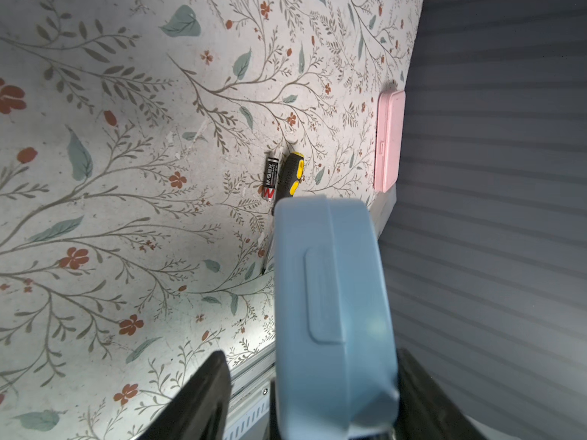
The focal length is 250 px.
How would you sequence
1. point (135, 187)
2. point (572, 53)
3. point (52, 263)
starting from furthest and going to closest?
1. point (572, 53)
2. point (135, 187)
3. point (52, 263)

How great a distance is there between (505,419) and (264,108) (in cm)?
78.4

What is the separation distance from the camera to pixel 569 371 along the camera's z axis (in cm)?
48.6

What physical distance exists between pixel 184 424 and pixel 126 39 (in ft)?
0.69

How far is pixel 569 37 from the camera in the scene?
0.46 metres

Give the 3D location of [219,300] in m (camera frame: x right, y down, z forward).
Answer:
(-0.082, 0.084, 0.290)

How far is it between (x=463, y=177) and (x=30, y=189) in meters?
0.70

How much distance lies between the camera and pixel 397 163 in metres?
0.59

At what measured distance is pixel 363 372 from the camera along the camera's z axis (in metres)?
0.07

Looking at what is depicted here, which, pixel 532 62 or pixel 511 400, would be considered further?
pixel 511 400

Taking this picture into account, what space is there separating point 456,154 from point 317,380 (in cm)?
66.4

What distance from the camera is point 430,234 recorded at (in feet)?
2.04

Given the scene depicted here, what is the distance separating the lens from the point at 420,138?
62.9cm

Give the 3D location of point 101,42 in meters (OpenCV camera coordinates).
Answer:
(-0.119, -0.104, 0.164)

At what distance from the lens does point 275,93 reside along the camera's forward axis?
28.4 cm

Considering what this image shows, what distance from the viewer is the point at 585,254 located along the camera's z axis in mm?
460

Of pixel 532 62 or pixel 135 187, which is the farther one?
pixel 532 62

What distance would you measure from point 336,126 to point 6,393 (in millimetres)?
417

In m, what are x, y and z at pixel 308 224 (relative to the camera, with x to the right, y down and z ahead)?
(0.006, 0.001, 0.091)

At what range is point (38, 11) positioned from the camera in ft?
0.47

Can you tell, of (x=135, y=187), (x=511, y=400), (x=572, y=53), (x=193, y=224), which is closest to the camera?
(x=135, y=187)

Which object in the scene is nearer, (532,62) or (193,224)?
(193,224)

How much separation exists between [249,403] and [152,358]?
0.20 meters
